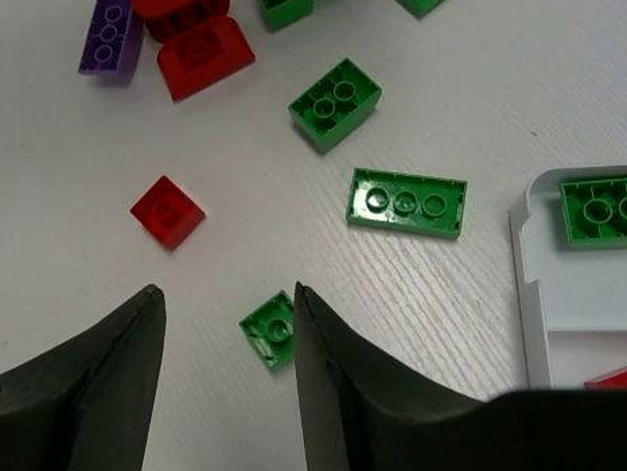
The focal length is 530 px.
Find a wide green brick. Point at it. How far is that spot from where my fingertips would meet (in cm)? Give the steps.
Where the fingertips would meet: pixel (228, 298), depth ≈ 14.9 cm
Wide green brick: pixel (618, 207), depth ≈ 26.4 cm
Ahead = object depth - fingertip depth = 26.4 - 14.9 = 11.5 cm
Right of the fingertips ≈ 19.2 cm
Down from the fingertips ≈ -3.3 cm
Total distance = √(ahead² + right² + down²) = √(11.5² + 19.2² + (-3.3)²) = 22.6 cm
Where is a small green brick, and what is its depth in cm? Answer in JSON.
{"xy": [269, 329], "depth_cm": 29.6}
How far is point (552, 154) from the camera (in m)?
0.30
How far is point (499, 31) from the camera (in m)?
0.33
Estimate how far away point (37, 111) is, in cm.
39.3
